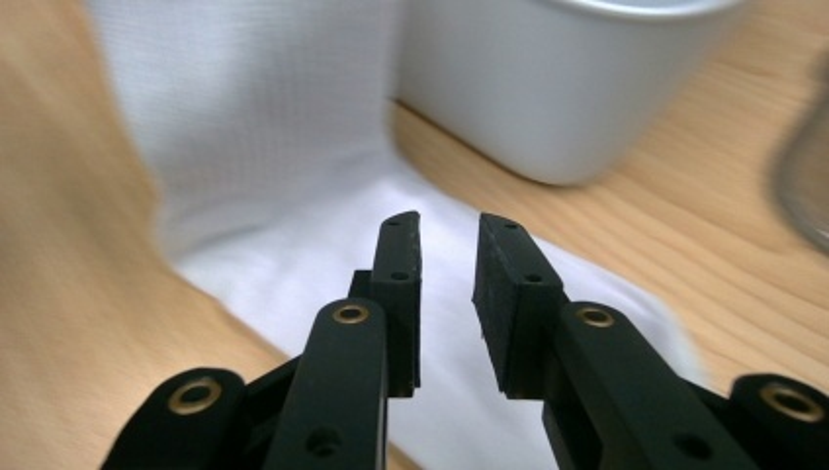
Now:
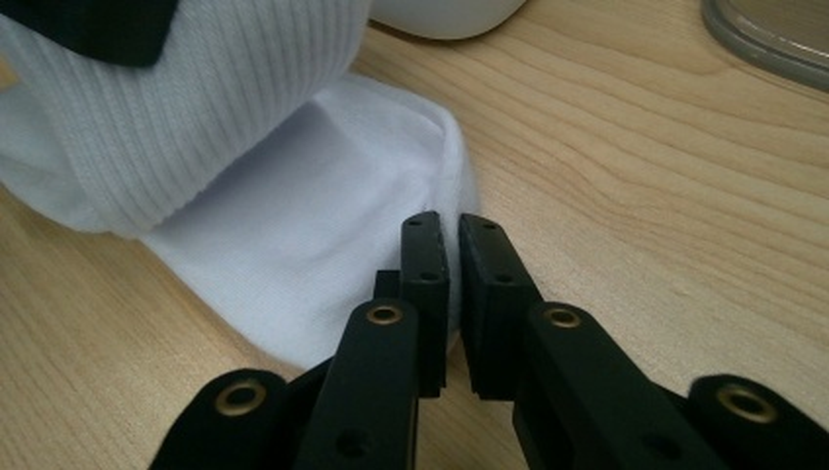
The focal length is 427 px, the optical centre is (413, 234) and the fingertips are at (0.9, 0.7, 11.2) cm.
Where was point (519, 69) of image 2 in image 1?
[610, 220]
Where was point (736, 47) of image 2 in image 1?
[805, 231]
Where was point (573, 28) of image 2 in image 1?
[659, 186]
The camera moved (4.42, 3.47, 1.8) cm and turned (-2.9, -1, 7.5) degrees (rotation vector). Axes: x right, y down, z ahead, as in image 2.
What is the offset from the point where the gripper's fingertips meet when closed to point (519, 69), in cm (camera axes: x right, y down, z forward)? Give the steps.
In image 1: (610, 220)
Lens distortion: small
Corrected for the turn = (610, 220) rotated by (2.9, 1, -7.5) degrees = (615, 172)
Parallax in y = 172 − 69 = 103 px
Pixels from centre = 172 − 234 = -62 px
Depth = (focal length × move down − pixels from centre × move ahead) ÷ parallax = (427 × 3.47 − (-62) × 1.8) ÷ 103 = (1481.69 − (-111.6)) ÷ 103 = 1593.29 ÷ 103 = 15.5 cm
Right of the camera = (x − centre x) × depth ÷ focal length = (519 − 413) × 15.5 ÷ 427 = 3.8 cm
Down from the camera = (y − centre y) × depth ÷ focal length = (69 − 234) × 15.5 ÷ 427 = -6.0 cm
Offset = (right, down, depth) − fingertips = (3.8, -6.0, 15.5) − (0.9, 0.7, 11.2) = (2.9, -6.7, 4.3) cm
Between the fingers? no
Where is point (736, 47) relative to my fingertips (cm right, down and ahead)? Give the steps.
In image 1: (805, 231)
Lens distortion: small
Corrected for the turn = (805, 231) rotated by (2.9, 1, -7.5) degrees = (816, 156)
Parallax in y = 156 − 47 = 109 px
Pixels from centre = 156 − 234 = -78 px
Depth = (focal length × move down − pixels from centre × move ahead) ÷ parallax = (427 × 3.47 − (-78) × 1.8) ÷ 109 = (1481.69 − (-140.4)) ÷ 109 = 1622.09 ÷ 109 = 14.9 cm
Right of the camera = (x − centre x) × depth ÷ focal length = (736 − 413) × 14.9 ÷ 427 = 11.3 cm
Down from the camera = (y − centre y) × depth ÷ focal length = (47 − 234) × 14.9 ÷ 427 = -6.5 cm
Offset = (right, down, depth) − fingertips = (11.3, -6.5, 14.9) − (0.9, 0.7, 11.2) = (10.4, -7.2, 3.7) cm
Between the fingers? no
